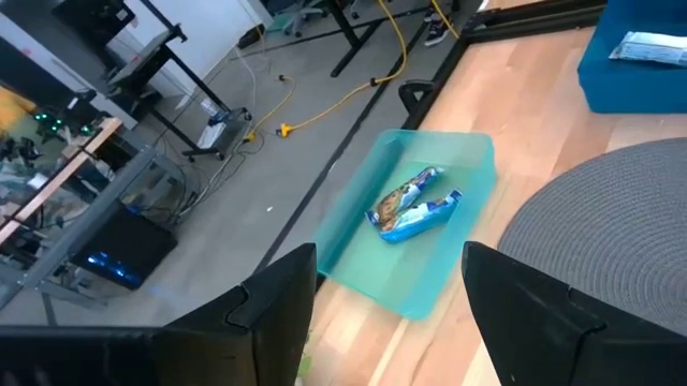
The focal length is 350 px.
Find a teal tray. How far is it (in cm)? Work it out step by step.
Position in the image: (397, 272)
Opposite edges: (363, 293), (443, 133)
Size in the image = sqrt((443 - 363)^2 + (293 - 133)^2) = 179 px
Real size ≈ 25.5 cm
Depth = focal length * real size / size in the image = 350 * 25.5 / 179 = 49.9 cm
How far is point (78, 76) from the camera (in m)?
3.367
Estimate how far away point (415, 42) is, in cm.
277.4
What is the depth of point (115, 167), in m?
2.839
